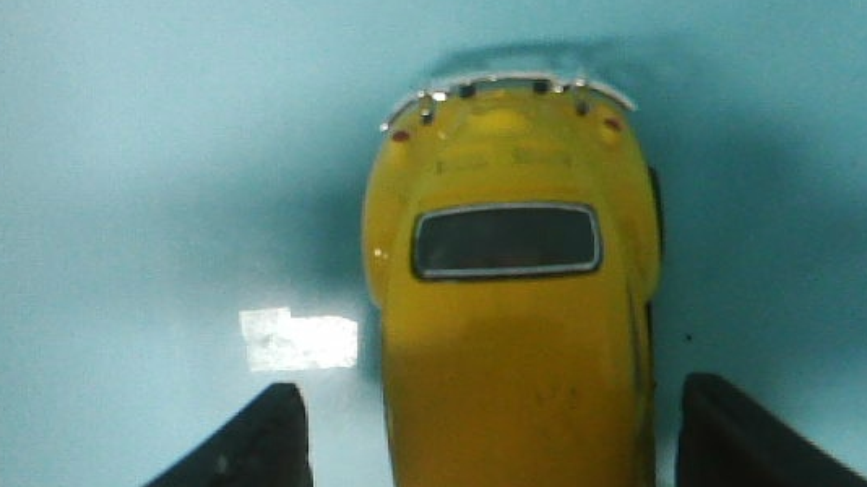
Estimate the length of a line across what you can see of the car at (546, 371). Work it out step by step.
Real size ≈ 3.7 cm
Endpoints: (382, 374), (652, 370)
Size in pixels = sqrt((652 - 382)^2 + (374 - 370)^2) = 270 px
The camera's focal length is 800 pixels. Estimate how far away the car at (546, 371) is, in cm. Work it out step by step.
Distance = focal length * real size / size in pixels = 800 * 3.7 / 270 = 11.0 cm
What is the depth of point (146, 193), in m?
0.144
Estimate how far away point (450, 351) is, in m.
0.104
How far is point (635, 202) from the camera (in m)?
0.114
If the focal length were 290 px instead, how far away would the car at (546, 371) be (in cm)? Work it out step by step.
Distance = focal length * real size / size in pixels = 290 * 3.7 / 270 = 4.0 cm
